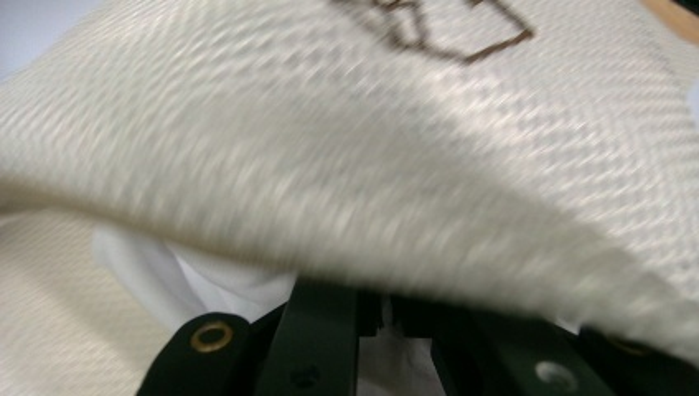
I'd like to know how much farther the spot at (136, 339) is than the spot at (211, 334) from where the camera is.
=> 2.7 inches.
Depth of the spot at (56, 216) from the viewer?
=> 5.8 inches.
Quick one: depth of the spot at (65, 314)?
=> 5.5 inches.
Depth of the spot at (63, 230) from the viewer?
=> 5.8 inches.
